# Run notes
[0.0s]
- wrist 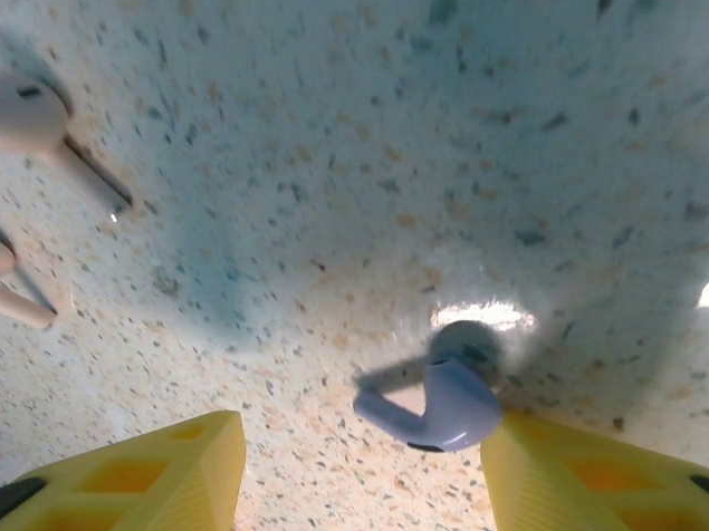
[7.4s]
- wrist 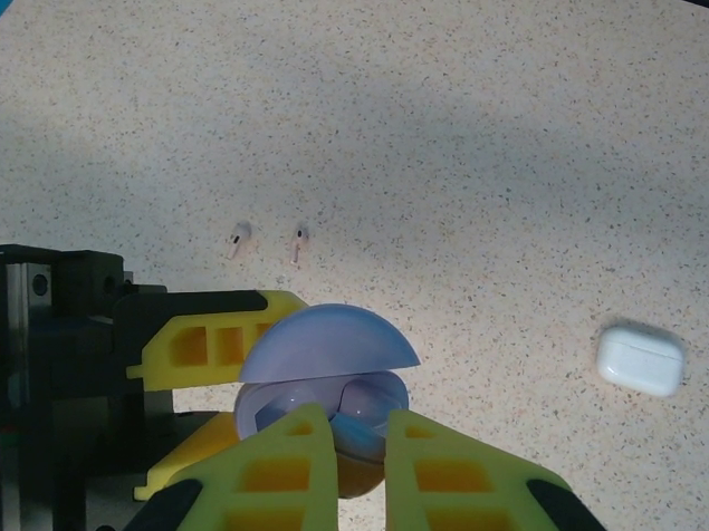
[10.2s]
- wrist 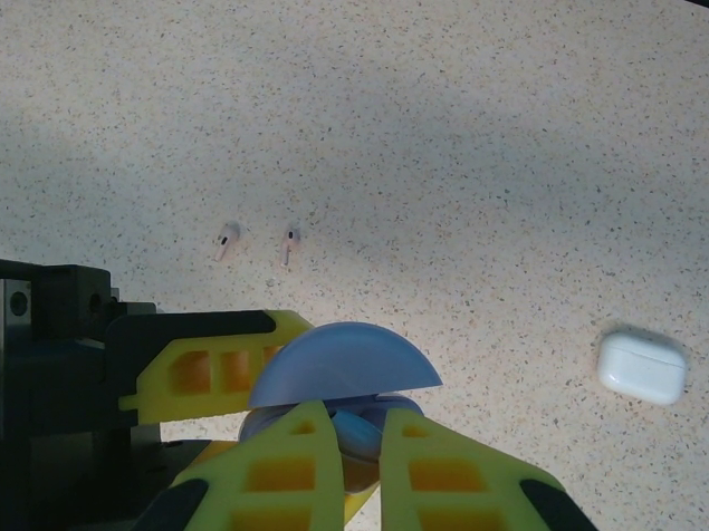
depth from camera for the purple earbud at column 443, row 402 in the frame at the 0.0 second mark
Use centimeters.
8.5 cm.
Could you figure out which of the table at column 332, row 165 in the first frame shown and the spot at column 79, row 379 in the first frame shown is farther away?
The spot at column 79, row 379 in the first frame shown.
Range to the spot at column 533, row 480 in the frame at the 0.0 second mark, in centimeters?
6.8 cm.
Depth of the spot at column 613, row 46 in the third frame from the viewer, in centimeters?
40.8 cm.
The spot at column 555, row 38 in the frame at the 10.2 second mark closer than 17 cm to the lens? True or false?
False.
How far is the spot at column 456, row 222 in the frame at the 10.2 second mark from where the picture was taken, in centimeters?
37.8 cm.
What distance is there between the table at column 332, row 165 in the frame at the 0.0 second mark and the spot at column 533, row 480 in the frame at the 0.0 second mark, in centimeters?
6.0 cm.
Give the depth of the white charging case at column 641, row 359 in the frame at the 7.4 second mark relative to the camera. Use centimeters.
32.7 cm.
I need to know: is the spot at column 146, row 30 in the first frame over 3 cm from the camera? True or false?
True.
